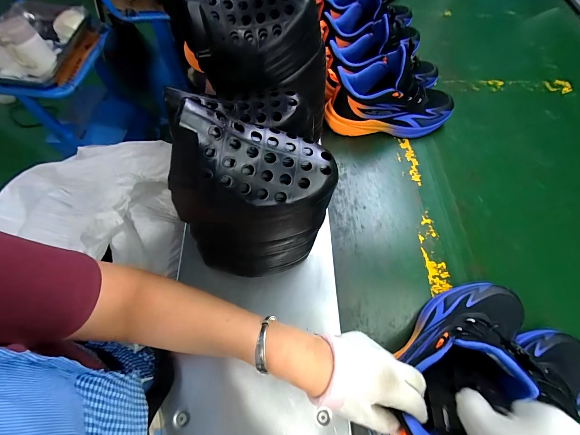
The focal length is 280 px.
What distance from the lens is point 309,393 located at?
0.845 ft

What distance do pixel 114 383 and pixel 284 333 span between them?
0.162m

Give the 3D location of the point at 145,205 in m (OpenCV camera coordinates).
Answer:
(-0.343, -0.028, 0.651)

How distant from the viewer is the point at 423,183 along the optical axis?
52.4cm

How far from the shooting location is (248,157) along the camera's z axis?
0.791ft

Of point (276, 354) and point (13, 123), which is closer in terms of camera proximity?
point (276, 354)

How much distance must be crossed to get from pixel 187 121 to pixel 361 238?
1.134ft

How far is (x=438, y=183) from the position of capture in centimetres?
52.4

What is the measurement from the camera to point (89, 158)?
0.803m

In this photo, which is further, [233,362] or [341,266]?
[341,266]

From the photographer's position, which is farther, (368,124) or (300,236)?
(368,124)

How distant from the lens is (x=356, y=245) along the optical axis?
0.470 m

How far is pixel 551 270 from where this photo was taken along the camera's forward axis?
0.460 m

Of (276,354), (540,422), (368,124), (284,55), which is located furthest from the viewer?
(368,124)

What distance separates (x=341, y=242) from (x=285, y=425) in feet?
0.882

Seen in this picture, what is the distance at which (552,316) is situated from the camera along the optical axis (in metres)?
0.428

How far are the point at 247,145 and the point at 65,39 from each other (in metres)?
1.128

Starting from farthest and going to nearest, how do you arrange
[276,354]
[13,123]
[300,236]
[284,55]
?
[13,123] > [284,55] > [300,236] > [276,354]

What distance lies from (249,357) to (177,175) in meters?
0.187

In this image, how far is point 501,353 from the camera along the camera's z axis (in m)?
0.264

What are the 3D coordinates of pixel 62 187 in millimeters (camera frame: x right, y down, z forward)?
(-642, -85, 778)

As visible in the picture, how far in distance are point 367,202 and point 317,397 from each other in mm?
334

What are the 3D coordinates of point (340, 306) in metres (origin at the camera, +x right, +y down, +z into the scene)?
(0.078, 0.137, 0.421)
